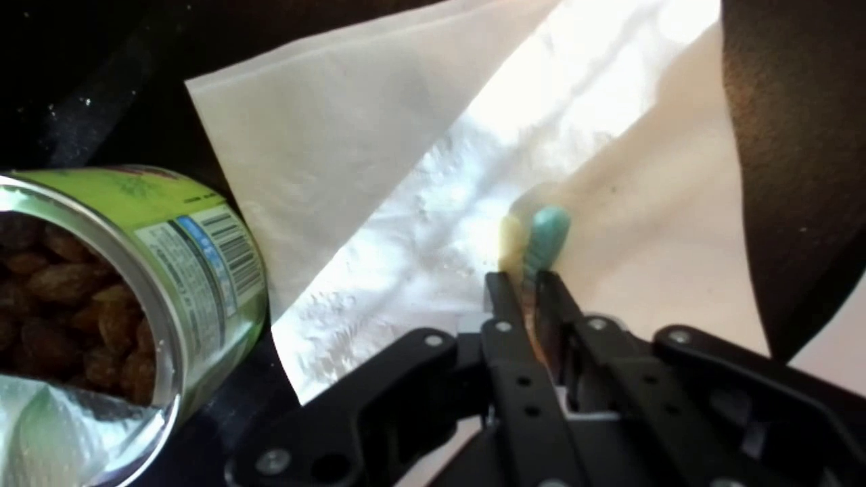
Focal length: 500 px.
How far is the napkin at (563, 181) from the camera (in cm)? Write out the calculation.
True span ≈ 16.9 cm
Endpoints: (244, 215), (737, 163)
Span in the image = sqrt((737 - 244)^2 + (215 - 163)^2) = 496 px
Distance = focal length * true span / span in the image = 500 * 16.9 / 496 = 17.0 cm
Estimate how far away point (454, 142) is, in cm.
16.7
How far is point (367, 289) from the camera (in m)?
0.18
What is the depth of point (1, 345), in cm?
13.9
